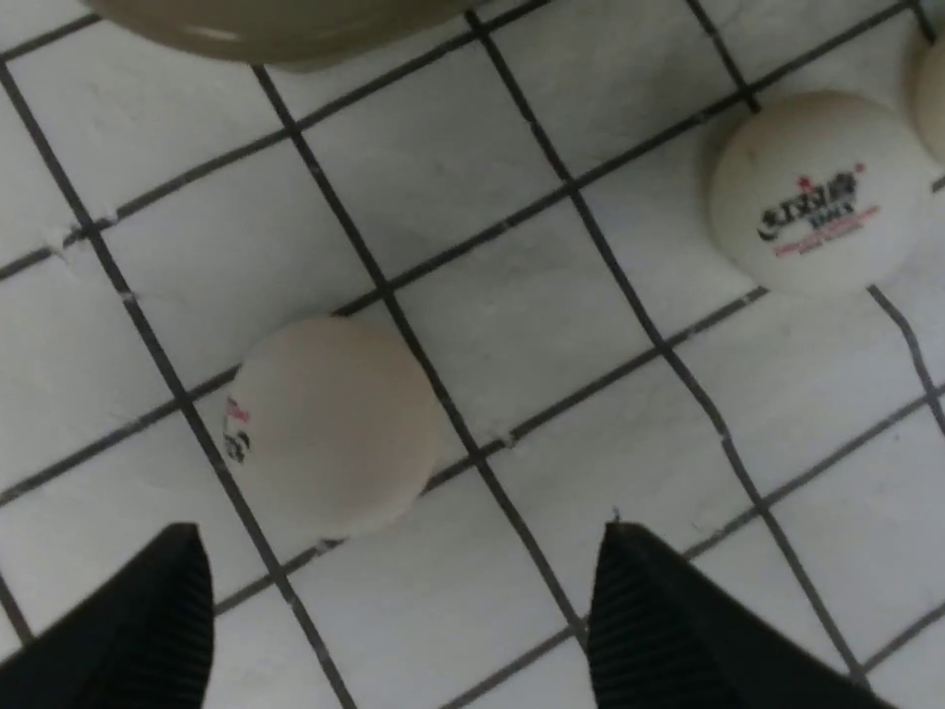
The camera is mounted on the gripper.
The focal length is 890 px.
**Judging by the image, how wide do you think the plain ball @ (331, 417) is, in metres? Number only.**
0.040

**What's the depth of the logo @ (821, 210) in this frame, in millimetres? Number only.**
165

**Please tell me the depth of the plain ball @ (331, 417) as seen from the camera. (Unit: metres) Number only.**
0.150

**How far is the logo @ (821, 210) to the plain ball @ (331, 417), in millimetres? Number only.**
98

